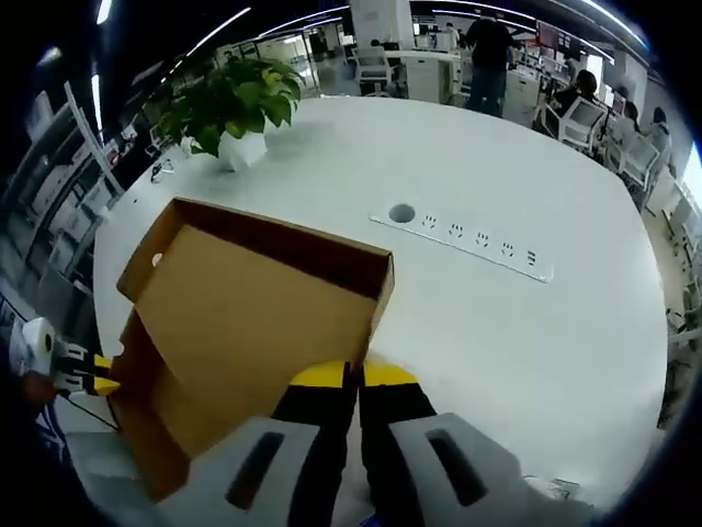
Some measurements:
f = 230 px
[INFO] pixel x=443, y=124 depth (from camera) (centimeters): 52.6
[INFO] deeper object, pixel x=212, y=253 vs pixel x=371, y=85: pixel x=371, y=85
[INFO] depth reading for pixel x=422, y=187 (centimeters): 37.9
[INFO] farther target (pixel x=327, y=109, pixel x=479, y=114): pixel x=327, y=109
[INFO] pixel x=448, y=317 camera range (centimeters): 24.6
